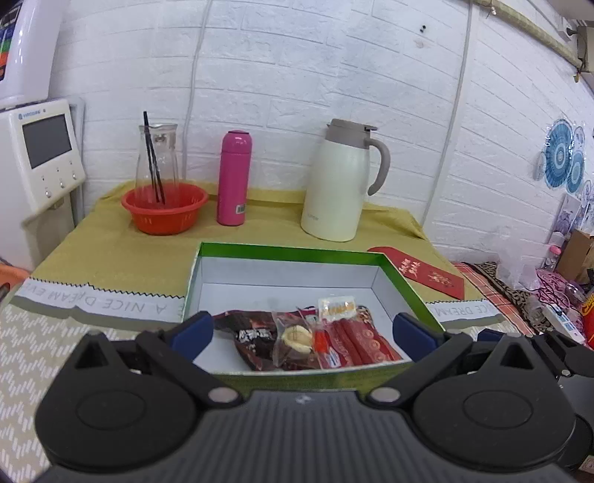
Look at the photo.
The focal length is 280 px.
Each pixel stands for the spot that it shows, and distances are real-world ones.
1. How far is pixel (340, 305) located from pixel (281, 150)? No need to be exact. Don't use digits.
Forty-two centimetres.
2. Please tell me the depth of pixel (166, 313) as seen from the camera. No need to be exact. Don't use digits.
Thirty-two centimetres.
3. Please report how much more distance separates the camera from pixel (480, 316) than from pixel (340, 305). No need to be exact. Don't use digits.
Nine centimetres.
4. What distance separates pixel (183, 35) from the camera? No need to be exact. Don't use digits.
Forty-four centimetres.
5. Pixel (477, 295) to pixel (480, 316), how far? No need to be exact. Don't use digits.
Eight centimetres.
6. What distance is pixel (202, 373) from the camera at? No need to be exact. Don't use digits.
Seven centimetres.
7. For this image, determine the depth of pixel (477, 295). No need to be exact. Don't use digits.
Fifty-one centimetres.
